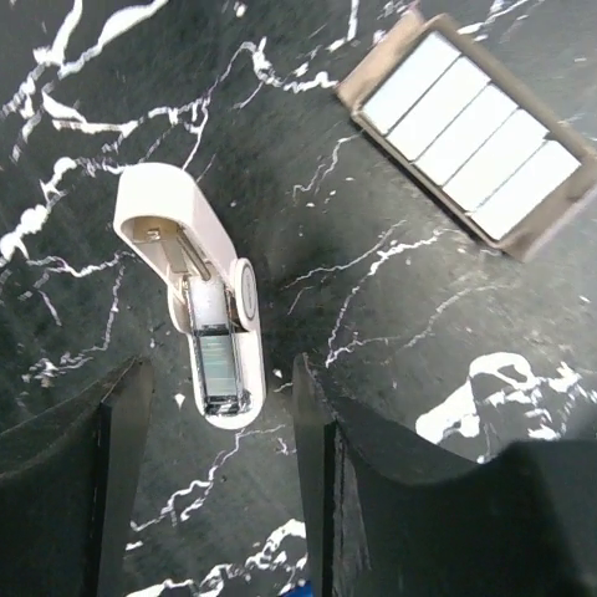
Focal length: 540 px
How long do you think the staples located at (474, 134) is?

around 8.6cm

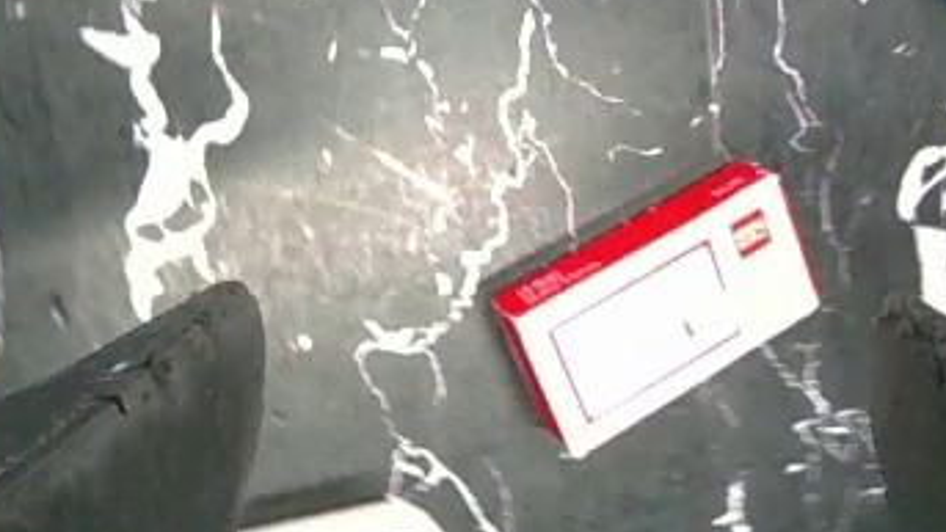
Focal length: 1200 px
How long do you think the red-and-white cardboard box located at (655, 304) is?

around 7.2cm

